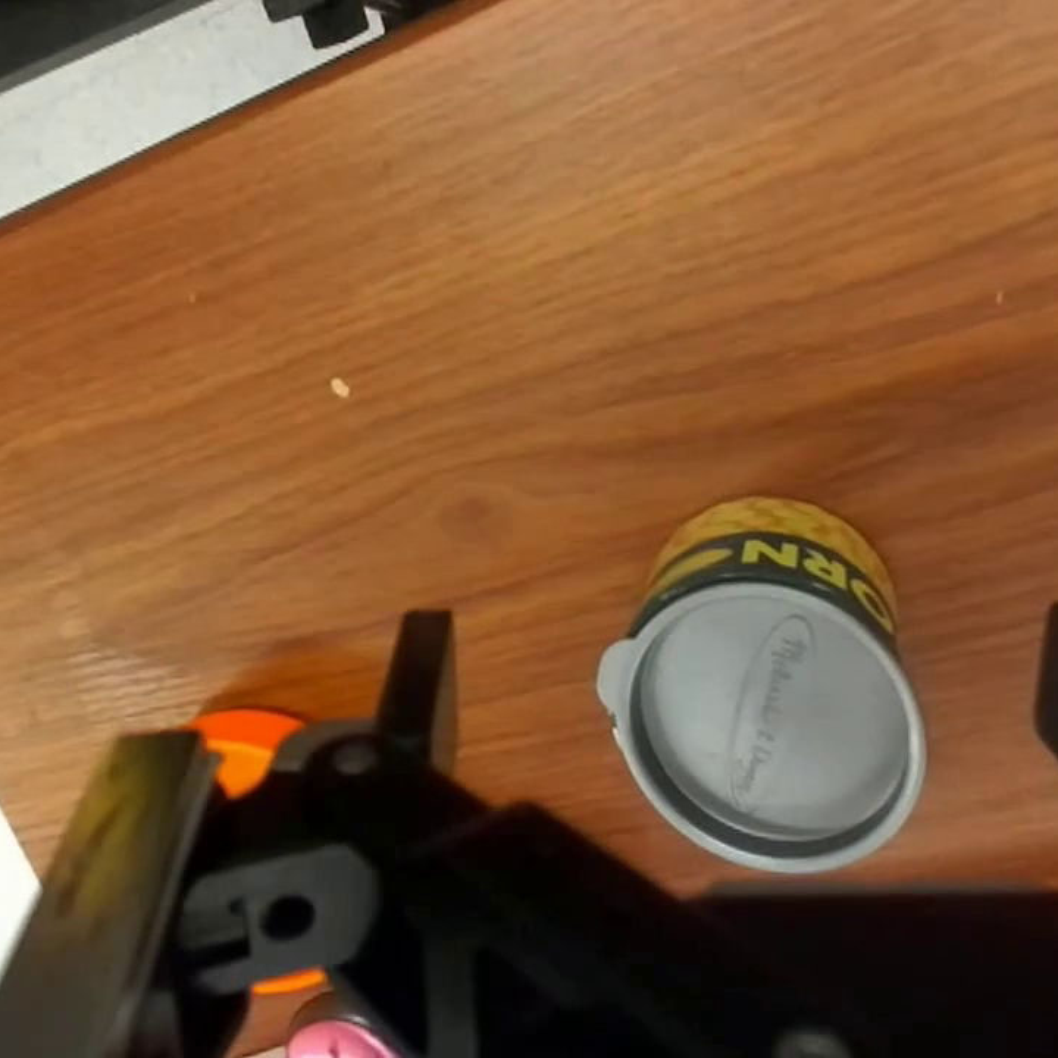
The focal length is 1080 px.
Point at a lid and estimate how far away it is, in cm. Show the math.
Position in the image: (753, 688)
Endpoints: (680, 600), (861, 854)
Size in pixels = sqrt((861 - 680)^2 + (854 - 600)^2) = 312 px
True size ≈ 6.3 cm
Depth = focal length * true size / size in pixels = 1080 * 6.3 / 312 = 21.8 cm
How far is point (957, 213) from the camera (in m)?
0.242
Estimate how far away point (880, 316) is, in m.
0.253
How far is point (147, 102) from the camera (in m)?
1.098
